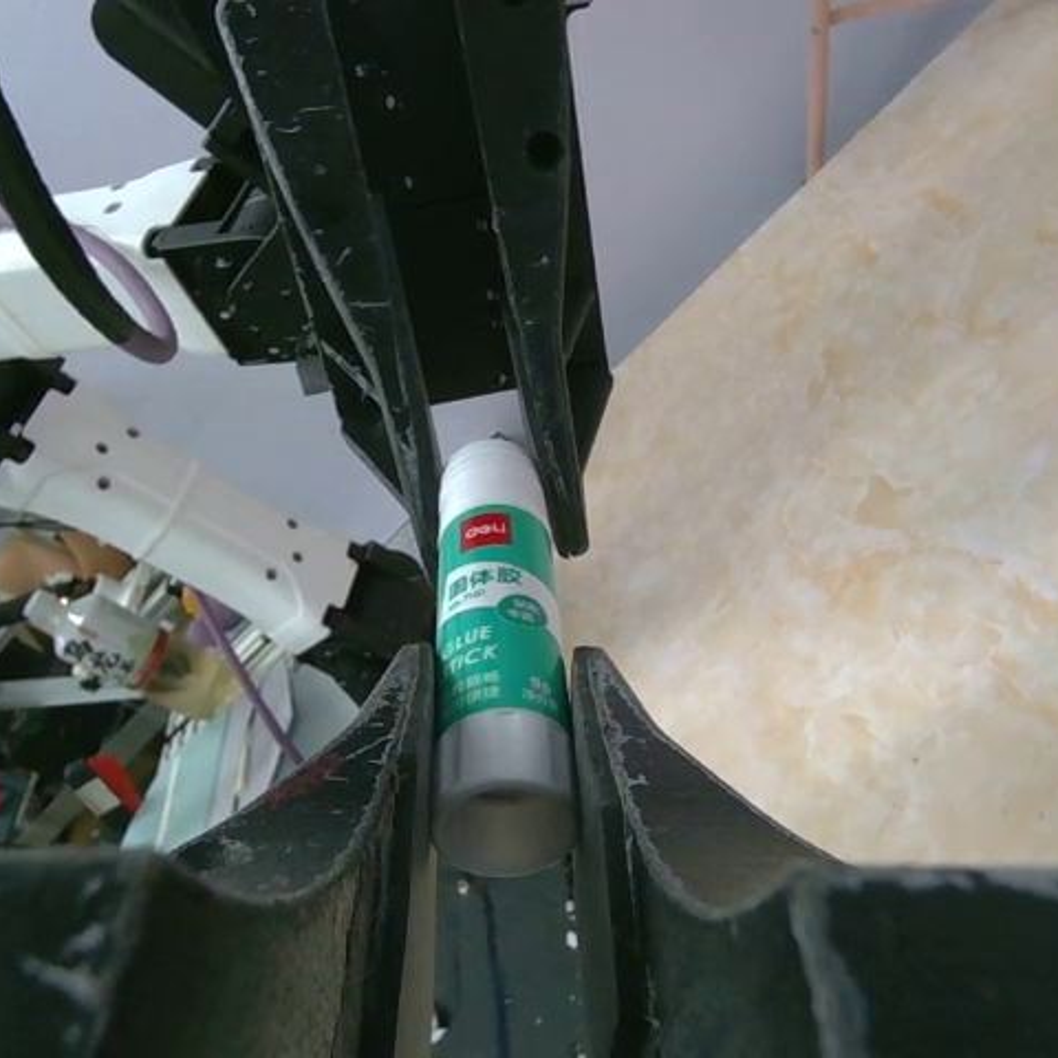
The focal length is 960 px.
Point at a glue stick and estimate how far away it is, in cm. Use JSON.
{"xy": [503, 743], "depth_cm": 11.7}
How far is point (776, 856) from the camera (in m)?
0.073
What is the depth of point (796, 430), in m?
0.577
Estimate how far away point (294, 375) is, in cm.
83.1
